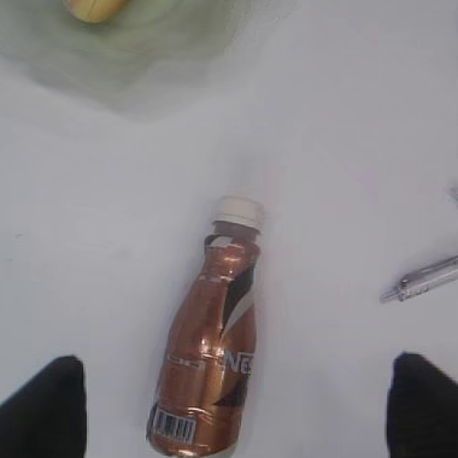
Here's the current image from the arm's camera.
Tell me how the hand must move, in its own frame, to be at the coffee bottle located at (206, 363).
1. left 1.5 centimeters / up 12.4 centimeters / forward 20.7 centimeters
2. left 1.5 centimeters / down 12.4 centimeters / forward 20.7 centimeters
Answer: 2
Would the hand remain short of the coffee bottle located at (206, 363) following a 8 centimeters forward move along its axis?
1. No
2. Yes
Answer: 2
